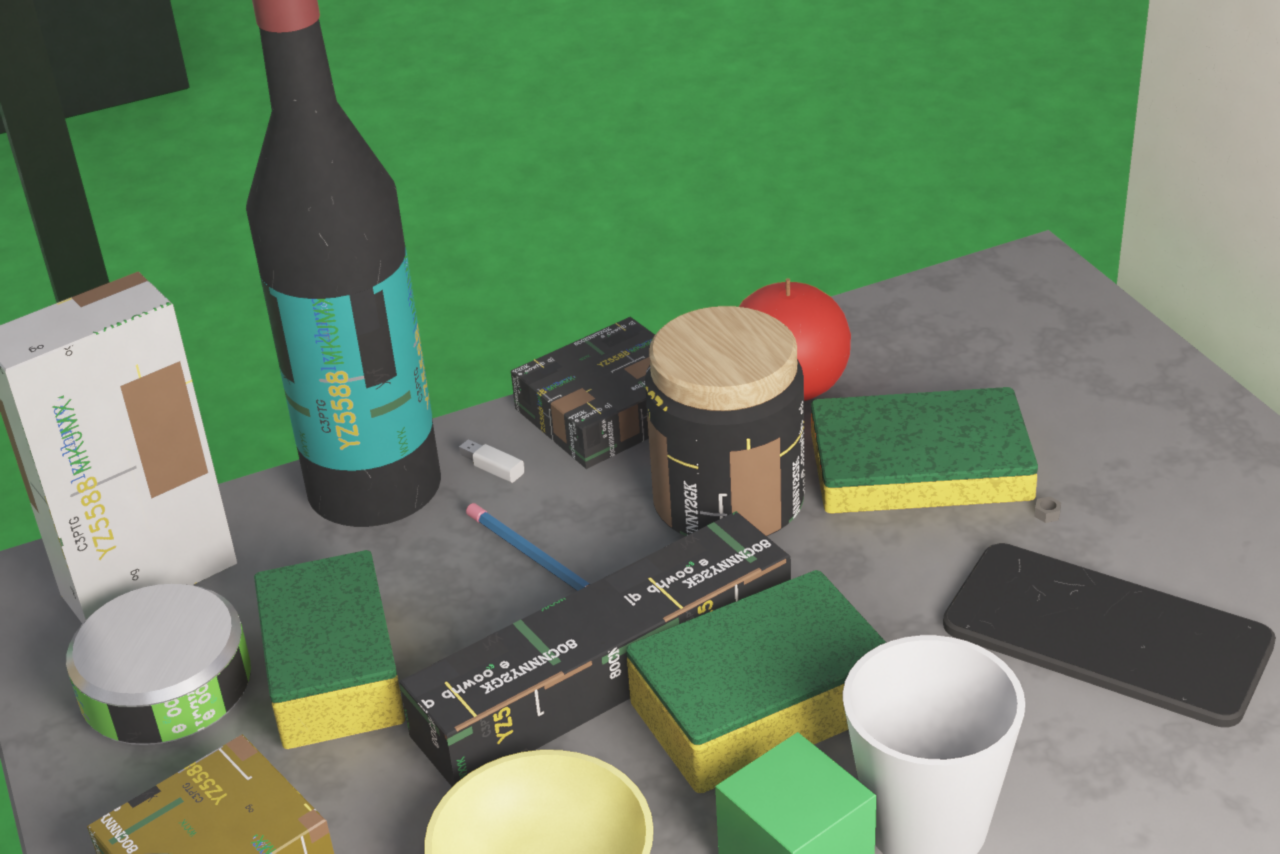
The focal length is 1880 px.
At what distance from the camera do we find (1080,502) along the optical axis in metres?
1.013

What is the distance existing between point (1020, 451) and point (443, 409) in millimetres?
1577

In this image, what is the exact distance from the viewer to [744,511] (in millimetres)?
981

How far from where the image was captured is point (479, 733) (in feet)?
2.828

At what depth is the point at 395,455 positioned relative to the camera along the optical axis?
100.9cm

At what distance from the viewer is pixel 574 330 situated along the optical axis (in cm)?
264.8

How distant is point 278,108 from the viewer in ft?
2.966

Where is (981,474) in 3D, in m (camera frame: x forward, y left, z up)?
(1.002, -0.182, -0.025)

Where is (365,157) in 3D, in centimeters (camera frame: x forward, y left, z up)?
(92.8, 13.6, 13.3)

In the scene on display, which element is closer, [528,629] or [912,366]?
[528,629]

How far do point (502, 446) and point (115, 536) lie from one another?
23.1 cm

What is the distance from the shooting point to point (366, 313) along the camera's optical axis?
952mm

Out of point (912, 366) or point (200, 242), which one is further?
point (200, 242)

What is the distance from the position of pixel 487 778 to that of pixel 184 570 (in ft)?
0.780

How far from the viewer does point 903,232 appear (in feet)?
9.201

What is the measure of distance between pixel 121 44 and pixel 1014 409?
99.38 inches

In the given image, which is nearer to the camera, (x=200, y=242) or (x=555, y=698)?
(x=555, y=698)

